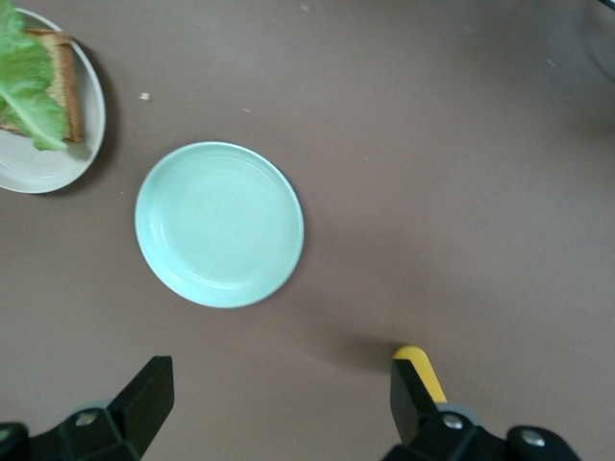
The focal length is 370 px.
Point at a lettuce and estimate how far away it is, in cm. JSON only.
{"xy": [26, 69], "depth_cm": 38.0}
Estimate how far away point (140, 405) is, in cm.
12.1
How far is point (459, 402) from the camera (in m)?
0.49
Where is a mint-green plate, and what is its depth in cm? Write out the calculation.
Location: (218, 218)
Edges: (135, 225), (303, 225)
Apparent size = 303 - 135 = 168 px
Physical size ≈ 19.9 cm
Distance from the camera = focal length * physical size / apparent size = 370 * 19.9 / 168 = 43.8 cm
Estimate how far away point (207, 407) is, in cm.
51.9
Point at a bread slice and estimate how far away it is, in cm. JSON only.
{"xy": [56, 40], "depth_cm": 38.7}
